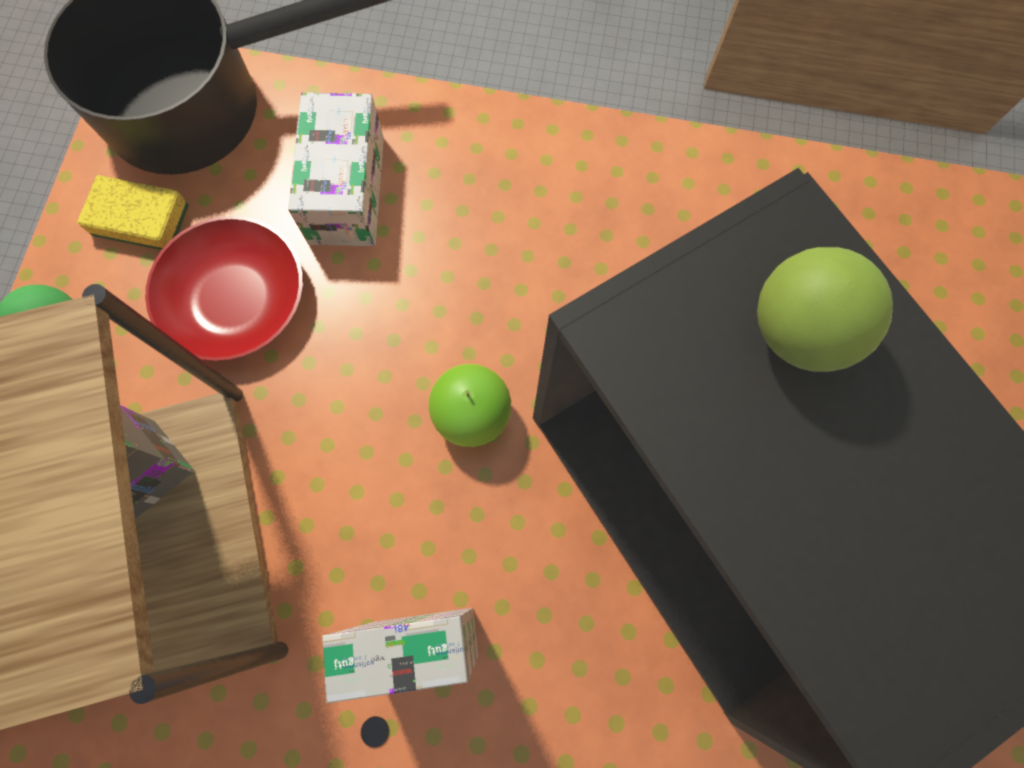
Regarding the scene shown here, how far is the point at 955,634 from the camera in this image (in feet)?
1.227

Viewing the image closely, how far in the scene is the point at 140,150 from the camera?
704 mm

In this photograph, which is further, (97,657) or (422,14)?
(422,14)

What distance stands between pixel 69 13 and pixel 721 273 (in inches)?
26.74

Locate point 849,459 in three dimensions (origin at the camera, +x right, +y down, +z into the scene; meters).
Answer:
(0.187, 0.042, 0.398)

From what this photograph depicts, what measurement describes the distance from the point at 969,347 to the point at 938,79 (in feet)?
4.118

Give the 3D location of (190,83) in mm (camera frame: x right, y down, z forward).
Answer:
(-346, -324, 772)

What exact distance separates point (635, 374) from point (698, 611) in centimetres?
30.7

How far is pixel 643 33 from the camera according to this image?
6.064ft

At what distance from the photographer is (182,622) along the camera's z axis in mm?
612

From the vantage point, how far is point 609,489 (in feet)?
2.135

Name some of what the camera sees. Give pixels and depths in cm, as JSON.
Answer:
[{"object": "sponge", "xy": [132, 212], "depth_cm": 70.4}]

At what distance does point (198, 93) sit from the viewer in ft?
2.183

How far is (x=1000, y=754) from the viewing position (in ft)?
1.982

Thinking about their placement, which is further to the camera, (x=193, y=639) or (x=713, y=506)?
(x=193, y=639)

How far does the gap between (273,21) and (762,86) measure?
1419 millimetres

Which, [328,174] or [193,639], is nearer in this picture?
[193,639]

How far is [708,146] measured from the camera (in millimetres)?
761
